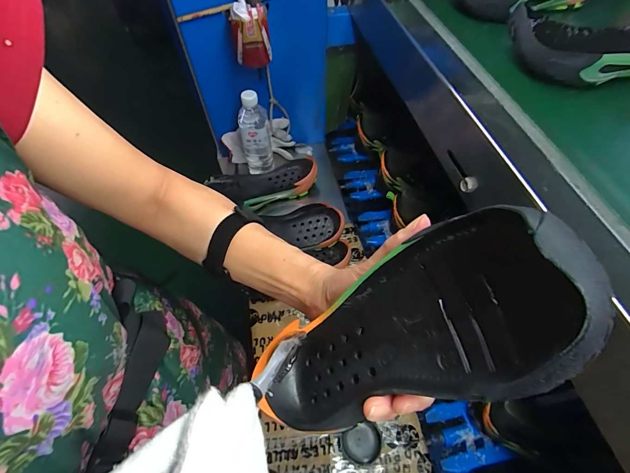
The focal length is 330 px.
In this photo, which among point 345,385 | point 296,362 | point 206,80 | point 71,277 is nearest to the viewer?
point 71,277

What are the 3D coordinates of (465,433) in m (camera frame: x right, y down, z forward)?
(0.239, 0.313, 0.518)

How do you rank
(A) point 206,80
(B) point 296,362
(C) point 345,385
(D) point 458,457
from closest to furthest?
(C) point 345,385 < (B) point 296,362 < (D) point 458,457 < (A) point 206,80

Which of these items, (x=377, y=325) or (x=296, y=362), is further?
(x=296, y=362)

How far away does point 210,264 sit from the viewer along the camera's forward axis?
1.110ft

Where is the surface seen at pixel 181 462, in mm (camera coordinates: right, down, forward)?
(-67, 114, 164)

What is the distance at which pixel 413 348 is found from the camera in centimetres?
19.6

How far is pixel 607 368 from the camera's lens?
22.8 centimetres

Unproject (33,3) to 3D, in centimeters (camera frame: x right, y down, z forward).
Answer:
(-16.6, -13.7, 19.2)

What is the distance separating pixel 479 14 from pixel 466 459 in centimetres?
65.6

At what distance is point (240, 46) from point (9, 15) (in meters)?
0.469

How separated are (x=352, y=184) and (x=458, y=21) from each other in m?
0.424

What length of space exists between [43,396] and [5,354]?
0.107ft

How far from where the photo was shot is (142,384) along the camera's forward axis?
29.5 cm

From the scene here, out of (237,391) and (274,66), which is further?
(274,66)

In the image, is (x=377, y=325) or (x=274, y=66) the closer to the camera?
(x=377, y=325)

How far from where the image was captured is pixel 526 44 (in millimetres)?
340

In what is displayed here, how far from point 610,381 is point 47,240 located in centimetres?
37.0

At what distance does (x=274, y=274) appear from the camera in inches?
11.74

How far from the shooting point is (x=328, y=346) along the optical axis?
25.0 centimetres

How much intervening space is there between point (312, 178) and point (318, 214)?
146 mm

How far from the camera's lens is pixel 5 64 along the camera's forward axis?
18.2cm

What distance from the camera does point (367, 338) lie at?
223mm
